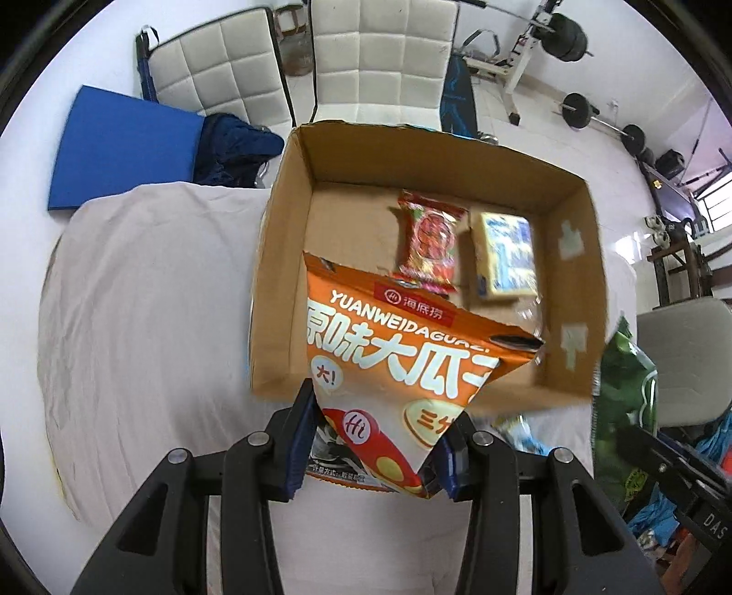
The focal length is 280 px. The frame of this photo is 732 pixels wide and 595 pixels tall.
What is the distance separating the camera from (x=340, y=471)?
3.80 inches

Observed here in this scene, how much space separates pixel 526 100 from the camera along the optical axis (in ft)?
4.130

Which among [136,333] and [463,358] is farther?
[136,333]

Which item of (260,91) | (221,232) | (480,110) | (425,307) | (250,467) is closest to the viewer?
(250,467)

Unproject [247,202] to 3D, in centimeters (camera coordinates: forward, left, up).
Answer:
(31.6, 15.4, 13.7)

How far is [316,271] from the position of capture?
0.092 metres

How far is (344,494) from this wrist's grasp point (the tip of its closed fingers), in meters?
0.221

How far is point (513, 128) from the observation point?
1.192 metres

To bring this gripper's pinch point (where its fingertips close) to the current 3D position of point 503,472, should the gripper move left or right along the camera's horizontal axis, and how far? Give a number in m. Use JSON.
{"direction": "right", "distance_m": 0.036}

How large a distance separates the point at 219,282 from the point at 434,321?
0.967ft

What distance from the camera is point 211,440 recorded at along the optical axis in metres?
0.267

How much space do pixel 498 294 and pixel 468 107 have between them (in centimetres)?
124.7

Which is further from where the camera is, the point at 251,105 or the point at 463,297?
the point at 251,105

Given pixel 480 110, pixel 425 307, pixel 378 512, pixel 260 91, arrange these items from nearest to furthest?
pixel 425 307, pixel 378 512, pixel 260 91, pixel 480 110

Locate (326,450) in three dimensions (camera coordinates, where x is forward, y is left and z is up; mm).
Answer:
(98, 16, -54)

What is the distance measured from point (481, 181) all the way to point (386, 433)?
0.307 metres

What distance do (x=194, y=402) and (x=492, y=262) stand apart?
0.368 m

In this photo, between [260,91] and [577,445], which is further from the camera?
[260,91]

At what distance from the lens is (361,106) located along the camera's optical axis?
27.57 inches

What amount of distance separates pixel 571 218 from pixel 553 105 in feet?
6.671

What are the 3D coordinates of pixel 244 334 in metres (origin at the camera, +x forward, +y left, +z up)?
(0.291, 0.138, -0.027)

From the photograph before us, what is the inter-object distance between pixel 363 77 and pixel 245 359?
80.5 cm

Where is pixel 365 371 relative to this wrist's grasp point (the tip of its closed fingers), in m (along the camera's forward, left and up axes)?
(-0.049, 0.001, 0.017)

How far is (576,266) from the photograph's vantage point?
0.250 meters

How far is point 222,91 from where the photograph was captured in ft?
1.717

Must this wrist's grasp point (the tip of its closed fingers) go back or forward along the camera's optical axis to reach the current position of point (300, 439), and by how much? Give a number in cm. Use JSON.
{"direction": "back", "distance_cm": 5.3}

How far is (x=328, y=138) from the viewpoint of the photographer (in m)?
0.246
